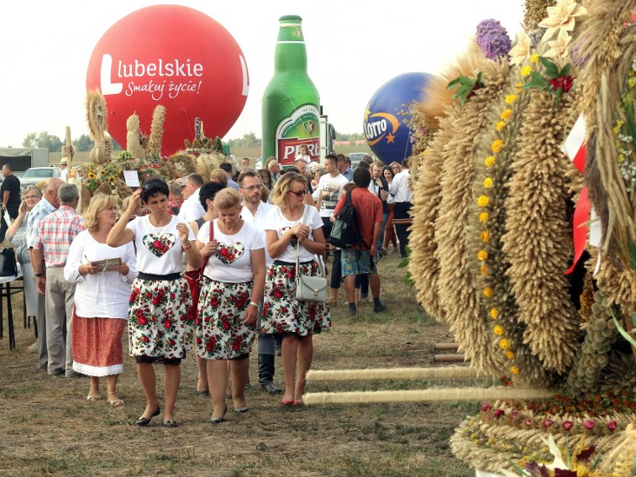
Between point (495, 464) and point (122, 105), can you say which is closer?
point (495, 464)

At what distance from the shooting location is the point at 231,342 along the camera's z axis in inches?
279

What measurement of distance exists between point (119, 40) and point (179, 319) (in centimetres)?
1129

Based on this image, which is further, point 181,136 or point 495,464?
point 181,136

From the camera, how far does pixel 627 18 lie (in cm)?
255

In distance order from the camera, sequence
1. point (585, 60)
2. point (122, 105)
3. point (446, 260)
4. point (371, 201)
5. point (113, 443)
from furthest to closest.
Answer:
point (122, 105), point (371, 201), point (113, 443), point (446, 260), point (585, 60)

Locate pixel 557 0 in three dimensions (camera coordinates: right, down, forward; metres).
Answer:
(0.86, -0.86, 3.45)

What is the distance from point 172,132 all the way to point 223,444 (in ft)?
37.3

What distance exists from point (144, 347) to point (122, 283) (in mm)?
1082

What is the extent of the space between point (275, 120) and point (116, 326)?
53.6ft

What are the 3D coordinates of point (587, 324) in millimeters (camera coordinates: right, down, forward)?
(939, 300, 3327)

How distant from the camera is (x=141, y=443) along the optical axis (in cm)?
673

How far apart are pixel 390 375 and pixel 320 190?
10109 millimetres

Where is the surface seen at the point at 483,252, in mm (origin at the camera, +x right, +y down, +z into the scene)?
(578, 48, 3335)

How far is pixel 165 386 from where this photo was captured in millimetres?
7179

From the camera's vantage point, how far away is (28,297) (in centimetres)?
1015

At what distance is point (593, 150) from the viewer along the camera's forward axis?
8.23 ft

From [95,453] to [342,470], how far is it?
1.75m

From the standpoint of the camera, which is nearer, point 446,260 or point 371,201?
point 446,260

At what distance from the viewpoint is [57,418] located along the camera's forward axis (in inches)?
295

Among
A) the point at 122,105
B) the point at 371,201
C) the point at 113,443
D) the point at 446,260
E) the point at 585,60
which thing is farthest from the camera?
the point at 122,105

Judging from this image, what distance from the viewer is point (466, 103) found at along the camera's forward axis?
11.9 ft

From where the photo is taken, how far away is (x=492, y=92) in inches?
140
